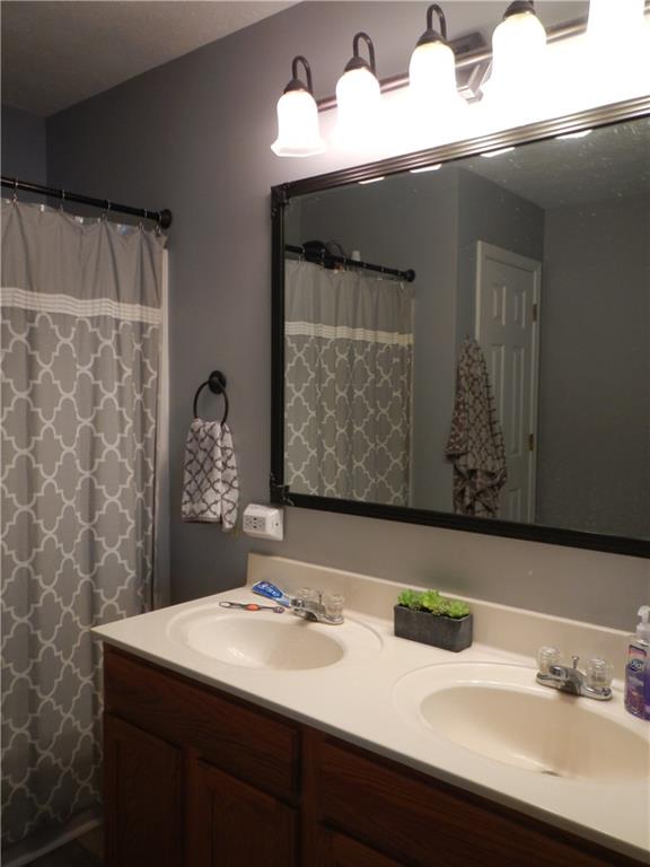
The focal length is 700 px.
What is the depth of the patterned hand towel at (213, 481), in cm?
222.9
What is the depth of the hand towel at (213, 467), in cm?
222.9
